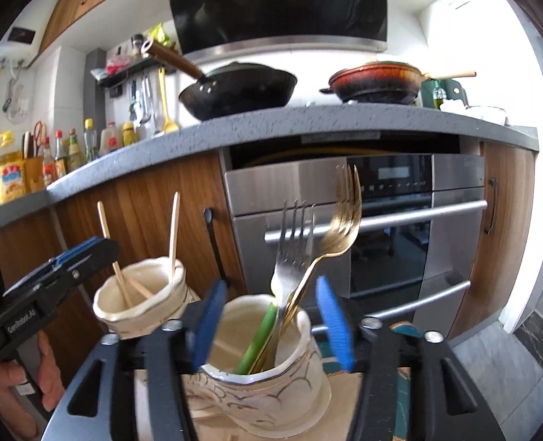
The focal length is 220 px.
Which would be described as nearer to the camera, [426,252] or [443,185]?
[443,185]

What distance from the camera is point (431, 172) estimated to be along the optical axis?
34.5 cm

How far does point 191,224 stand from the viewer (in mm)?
371

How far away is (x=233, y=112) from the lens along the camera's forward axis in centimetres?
53.1

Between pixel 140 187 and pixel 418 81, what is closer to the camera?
pixel 140 187

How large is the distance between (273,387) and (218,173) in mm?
312

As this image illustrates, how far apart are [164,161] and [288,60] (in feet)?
2.497

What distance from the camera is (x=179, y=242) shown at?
0.380 m

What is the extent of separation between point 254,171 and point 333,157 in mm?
131

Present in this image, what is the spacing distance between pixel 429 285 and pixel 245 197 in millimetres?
471

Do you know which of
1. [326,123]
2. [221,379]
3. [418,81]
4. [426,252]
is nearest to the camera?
[221,379]

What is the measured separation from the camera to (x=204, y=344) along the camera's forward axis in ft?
0.256

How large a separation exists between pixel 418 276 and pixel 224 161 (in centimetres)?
47.3

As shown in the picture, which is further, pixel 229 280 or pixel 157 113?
pixel 157 113

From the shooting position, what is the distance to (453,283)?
0.425 meters

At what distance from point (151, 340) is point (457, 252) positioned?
599 mm

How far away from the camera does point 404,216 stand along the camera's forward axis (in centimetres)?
32.6

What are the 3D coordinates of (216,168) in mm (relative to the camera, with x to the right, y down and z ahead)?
(-89, -84, 345)

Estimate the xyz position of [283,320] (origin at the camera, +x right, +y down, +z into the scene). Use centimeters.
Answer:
(0.8, 6.7, 13.8)

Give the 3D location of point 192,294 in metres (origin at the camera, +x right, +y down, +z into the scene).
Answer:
(-0.064, 0.060, 0.166)

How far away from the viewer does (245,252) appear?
38.6 centimetres

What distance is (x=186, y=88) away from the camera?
47.6 centimetres

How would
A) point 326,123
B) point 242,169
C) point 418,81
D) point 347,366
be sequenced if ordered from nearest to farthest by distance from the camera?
point 347,366, point 326,123, point 242,169, point 418,81
